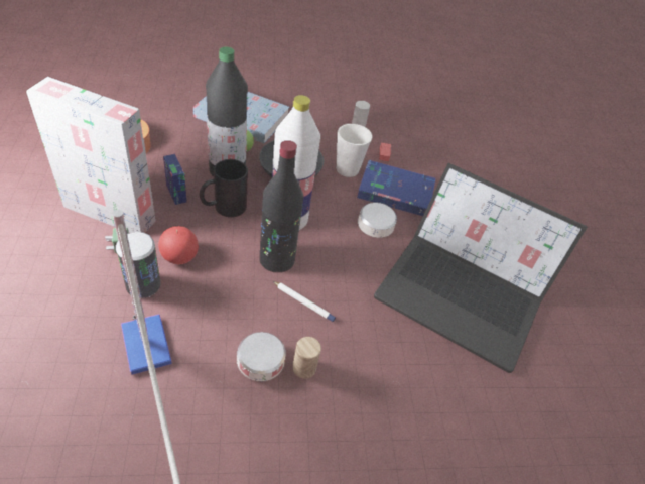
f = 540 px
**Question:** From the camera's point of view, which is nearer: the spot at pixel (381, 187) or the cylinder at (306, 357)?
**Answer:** The cylinder at (306, 357).

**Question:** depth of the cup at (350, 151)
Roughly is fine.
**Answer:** ~1.3 meters.

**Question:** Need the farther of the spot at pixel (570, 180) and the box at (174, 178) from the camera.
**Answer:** The spot at pixel (570, 180).

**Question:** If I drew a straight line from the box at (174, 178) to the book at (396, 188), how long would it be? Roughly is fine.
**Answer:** ~0.5 meters.

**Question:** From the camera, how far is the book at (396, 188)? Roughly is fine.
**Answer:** ~1.3 meters.

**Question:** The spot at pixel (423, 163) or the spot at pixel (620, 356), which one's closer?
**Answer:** The spot at pixel (620, 356).

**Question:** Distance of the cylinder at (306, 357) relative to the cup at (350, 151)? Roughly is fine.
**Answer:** ~0.6 meters.

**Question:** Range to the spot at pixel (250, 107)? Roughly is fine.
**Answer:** ~1.4 meters.

